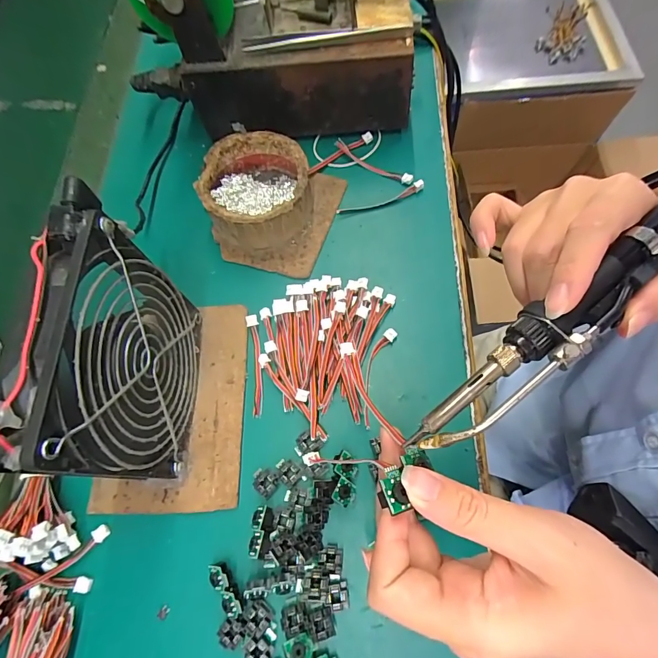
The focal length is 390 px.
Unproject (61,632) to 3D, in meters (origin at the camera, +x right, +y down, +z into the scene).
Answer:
(-0.148, 0.169, 0.217)

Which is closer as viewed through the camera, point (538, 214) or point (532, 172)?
point (538, 214)

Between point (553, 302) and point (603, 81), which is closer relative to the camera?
point (553, 302)

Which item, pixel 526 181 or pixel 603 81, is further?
pixel 526 181

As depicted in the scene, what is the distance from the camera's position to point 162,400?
9.23 inches

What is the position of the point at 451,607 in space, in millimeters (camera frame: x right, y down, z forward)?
(43, 98, 129)

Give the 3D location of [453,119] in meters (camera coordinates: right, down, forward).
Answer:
(0.143, -0.239, 0.448)

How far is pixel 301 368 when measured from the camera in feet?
0.897

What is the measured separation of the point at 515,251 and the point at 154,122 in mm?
369

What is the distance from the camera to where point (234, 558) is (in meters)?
0.237

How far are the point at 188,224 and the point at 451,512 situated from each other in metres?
0.310

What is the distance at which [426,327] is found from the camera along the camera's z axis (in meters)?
0.284

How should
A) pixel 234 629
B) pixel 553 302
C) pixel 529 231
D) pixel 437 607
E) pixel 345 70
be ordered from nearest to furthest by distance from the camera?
pixel 437 607
pixel 553 302
pixel 529 231
pixel 234 629
pixel 345 70

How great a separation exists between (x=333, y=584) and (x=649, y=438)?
200 mm

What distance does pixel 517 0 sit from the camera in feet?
3.414

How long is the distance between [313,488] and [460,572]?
0.115 meters

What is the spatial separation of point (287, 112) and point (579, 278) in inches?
10.98

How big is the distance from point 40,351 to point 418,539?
175 millimetres

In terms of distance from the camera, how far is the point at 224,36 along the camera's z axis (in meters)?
0.310

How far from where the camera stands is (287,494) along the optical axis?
0.810 ft

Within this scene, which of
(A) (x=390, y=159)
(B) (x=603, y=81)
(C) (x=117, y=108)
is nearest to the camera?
(A) (x=390, y=159)

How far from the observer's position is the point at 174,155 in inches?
14.91

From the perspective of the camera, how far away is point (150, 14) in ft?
0.932
